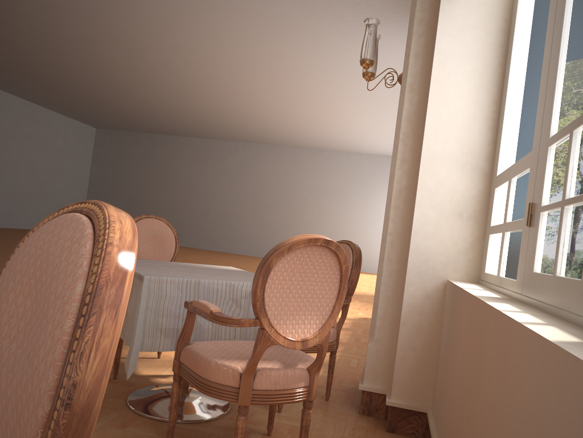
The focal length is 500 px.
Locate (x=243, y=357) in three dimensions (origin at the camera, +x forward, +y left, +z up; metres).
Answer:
(1.93, 0.18, -0.50)

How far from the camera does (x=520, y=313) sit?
1.23m

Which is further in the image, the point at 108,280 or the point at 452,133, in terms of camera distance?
the point at 452,133

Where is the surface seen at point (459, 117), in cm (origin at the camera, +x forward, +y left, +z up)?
(253, -84, 54)

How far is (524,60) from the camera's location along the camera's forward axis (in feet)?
6.92

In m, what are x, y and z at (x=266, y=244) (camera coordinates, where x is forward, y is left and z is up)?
(17.75, 0.87, -0.67)

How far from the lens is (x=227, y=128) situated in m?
15.9

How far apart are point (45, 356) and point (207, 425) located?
6.12 feet

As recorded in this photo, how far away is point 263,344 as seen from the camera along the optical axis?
172cm

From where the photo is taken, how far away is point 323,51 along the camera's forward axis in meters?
8.37

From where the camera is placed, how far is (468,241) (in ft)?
8.19

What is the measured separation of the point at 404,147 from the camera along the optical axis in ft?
9.05

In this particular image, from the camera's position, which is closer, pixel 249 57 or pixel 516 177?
pixel 516 177

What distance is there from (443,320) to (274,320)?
1075 mm

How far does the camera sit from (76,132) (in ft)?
59.8

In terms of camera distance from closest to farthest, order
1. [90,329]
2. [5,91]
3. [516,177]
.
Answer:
[90,329]
[516,177]
[5,91]

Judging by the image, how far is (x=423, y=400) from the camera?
8.22 ft

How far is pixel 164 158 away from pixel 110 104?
4226 millimetres

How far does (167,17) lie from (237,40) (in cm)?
116

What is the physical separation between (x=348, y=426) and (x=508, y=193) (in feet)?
4.51

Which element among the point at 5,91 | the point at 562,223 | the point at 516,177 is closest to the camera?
the point at 562,223

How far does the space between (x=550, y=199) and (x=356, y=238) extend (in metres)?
15.7

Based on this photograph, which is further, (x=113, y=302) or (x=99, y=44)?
(x=99, y=44)
